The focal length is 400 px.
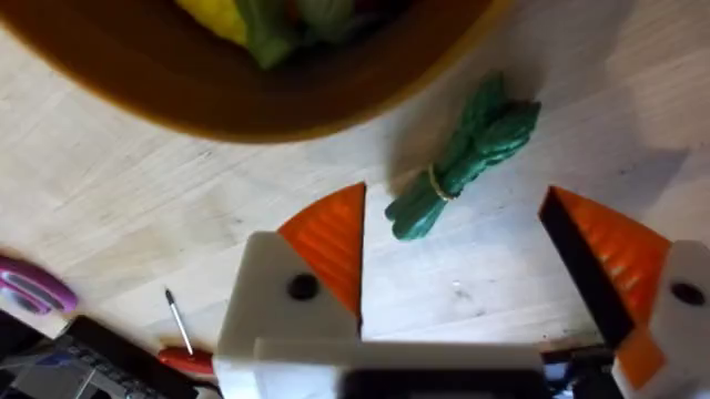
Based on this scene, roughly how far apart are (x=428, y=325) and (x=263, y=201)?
0.148m

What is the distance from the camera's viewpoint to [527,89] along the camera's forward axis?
18.4cm

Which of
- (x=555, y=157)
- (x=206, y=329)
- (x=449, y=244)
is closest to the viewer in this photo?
(x=555, y=157)

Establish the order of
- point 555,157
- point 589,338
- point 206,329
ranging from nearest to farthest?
1. point 555,157
2. point 589,338
3. point 206,329

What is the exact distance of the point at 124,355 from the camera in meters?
0.411

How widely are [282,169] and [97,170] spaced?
0.451 feet

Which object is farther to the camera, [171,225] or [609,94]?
[171,225]

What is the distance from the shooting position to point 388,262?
263 millimetres

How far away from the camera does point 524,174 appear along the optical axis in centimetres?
20.8

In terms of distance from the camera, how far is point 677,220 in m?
0.205

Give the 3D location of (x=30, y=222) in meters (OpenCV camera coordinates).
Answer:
(-0.260, 0.015, 0.326)

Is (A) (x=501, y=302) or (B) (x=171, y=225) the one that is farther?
(B) (x=171, y=225)

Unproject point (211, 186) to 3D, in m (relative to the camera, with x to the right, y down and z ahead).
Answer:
(-0.091, -0.011, 0.260)

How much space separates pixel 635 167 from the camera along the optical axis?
19.4 centimetres

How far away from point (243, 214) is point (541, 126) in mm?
184

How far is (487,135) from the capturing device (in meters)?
0.179

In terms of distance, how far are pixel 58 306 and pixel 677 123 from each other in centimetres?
48.2

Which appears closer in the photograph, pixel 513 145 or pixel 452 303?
pixel 513 145

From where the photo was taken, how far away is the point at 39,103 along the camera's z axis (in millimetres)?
252

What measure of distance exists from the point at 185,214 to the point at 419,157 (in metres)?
0.168

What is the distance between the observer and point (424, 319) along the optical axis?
0.951 feet

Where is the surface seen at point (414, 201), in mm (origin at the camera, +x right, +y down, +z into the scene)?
(33, -1, 213)

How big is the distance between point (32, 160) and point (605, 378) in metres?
0.427
